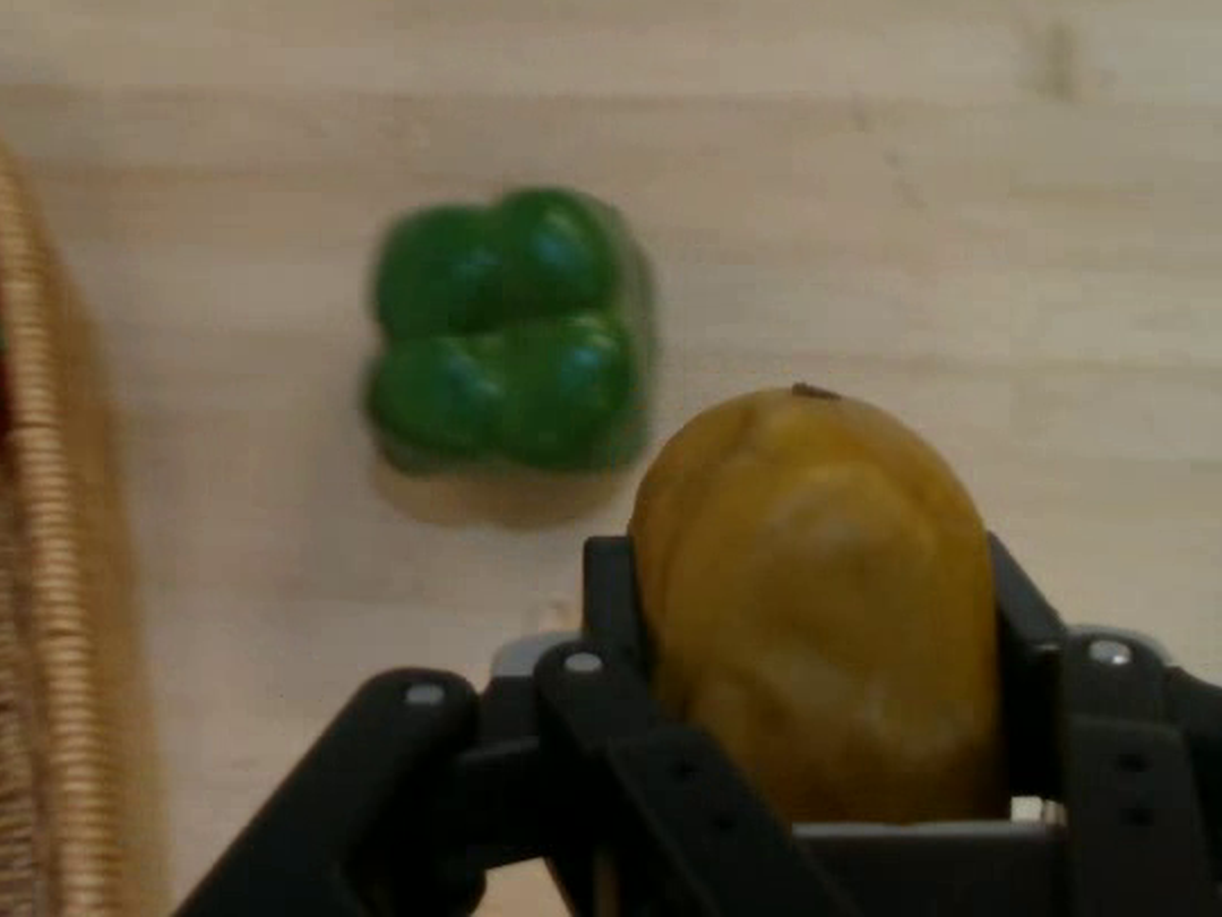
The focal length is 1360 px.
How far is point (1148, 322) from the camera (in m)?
0.34
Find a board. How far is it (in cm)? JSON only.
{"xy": [947, 170], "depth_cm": 36.4}
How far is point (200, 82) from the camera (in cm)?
41.3
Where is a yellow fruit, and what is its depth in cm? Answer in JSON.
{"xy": [820, 598], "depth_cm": 14.5}
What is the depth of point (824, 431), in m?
0.16
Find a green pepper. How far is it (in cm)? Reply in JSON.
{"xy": [505, 329], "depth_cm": 29.3}
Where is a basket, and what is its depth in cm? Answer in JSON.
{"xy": [50, 580], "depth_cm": 28.1}
